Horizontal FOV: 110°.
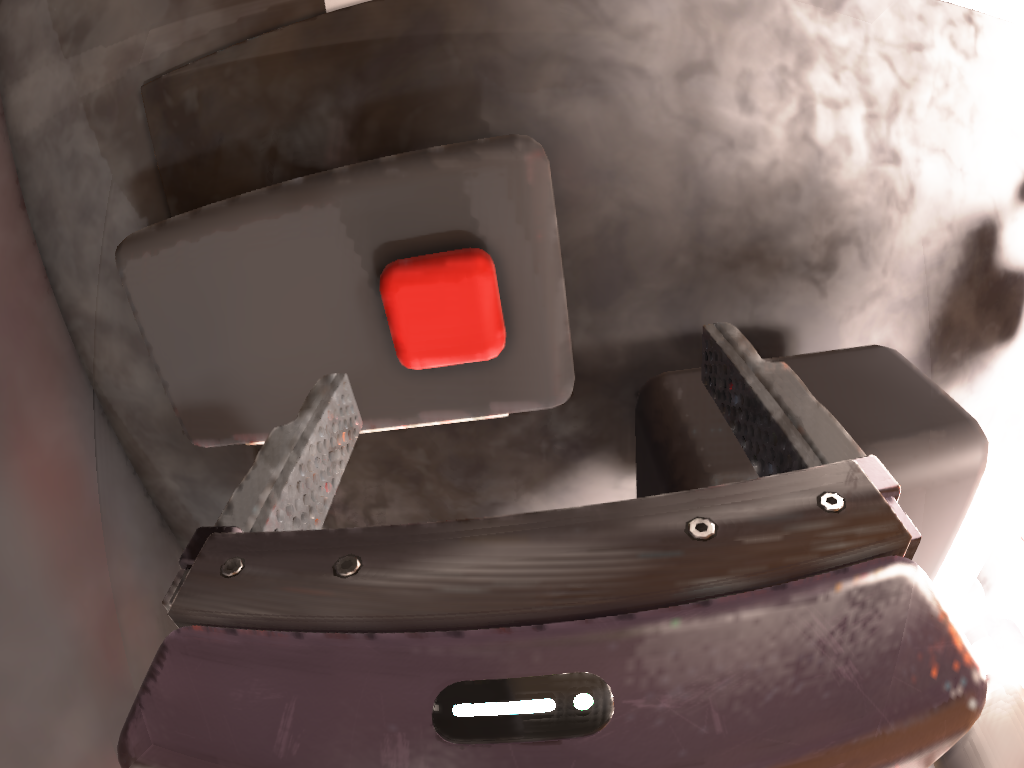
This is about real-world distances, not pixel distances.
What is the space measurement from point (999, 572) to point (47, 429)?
1.42 meters

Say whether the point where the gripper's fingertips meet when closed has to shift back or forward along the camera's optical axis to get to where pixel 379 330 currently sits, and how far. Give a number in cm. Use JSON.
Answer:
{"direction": "forward", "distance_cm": 10.4}

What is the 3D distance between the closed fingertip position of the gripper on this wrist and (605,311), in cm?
18.4

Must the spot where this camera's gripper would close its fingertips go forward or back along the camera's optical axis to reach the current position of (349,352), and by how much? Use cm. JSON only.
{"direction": "forward", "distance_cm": 11.0}

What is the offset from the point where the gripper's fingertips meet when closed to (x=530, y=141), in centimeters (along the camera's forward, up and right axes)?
(6.7, 11.0, 0.4)

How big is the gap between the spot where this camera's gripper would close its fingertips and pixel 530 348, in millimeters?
110

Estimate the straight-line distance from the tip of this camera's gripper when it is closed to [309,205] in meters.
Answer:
0.15

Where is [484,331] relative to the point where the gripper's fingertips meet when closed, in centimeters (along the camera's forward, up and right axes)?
(8.1, 2.2, -1.7)

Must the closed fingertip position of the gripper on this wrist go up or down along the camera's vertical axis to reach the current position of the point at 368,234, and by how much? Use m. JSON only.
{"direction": "up", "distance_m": 0.069}

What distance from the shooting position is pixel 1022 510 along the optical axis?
0.64 metres

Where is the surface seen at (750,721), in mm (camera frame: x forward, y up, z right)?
(42, -34, 24)

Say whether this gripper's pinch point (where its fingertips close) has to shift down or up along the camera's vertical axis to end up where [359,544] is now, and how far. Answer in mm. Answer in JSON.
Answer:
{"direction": "down", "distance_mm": 27}

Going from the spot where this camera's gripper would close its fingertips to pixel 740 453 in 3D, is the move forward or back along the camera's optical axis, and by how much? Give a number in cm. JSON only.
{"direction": "forward", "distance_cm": 4.7}

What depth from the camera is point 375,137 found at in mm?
280

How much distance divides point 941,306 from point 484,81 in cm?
37.7

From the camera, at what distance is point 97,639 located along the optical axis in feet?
1.04

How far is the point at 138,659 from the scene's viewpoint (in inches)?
14.11

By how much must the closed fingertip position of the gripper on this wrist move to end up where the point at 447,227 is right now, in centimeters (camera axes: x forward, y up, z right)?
(7.8, 7.1, -3.5)

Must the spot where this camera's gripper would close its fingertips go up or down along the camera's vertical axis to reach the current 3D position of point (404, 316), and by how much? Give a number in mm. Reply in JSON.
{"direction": "up", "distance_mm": 29}

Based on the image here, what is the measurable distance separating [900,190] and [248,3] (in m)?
0.44
